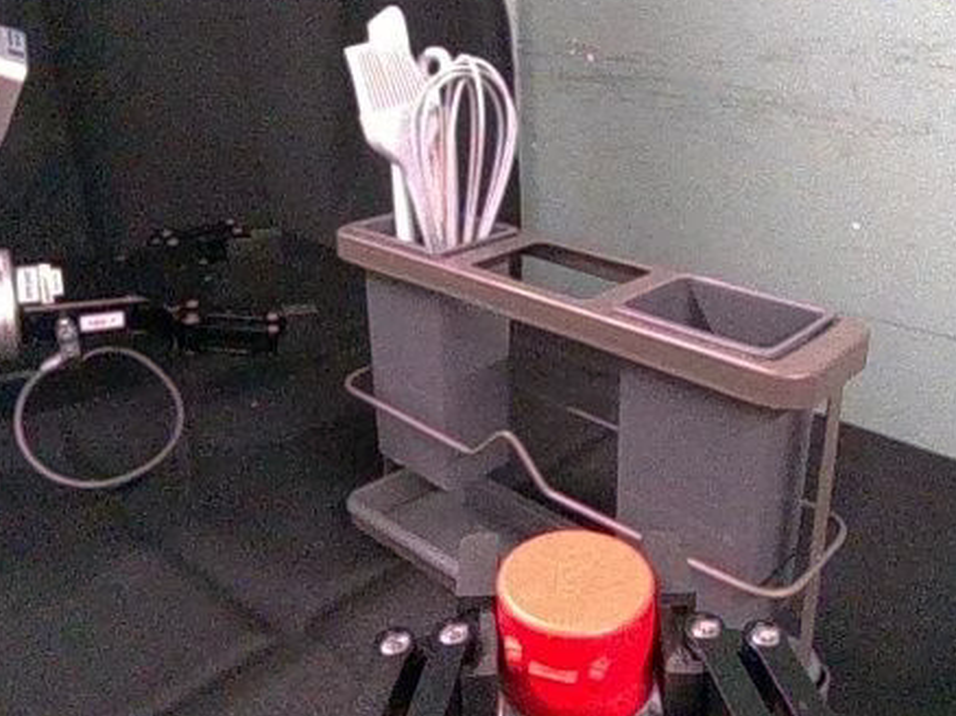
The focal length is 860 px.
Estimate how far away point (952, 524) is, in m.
0.45
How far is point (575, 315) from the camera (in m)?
0.31
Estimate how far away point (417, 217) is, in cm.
39.8
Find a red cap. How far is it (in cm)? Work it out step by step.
Location: (572, 586)
Endpoints: (500, 631), (653, 631)
Size in the image = 653 - 500 = 153 px
Real size ≈ 2.4 cm
Distance = focal length × real size / size in the image = 860 × 2.4 / 153 = 13.5 cm
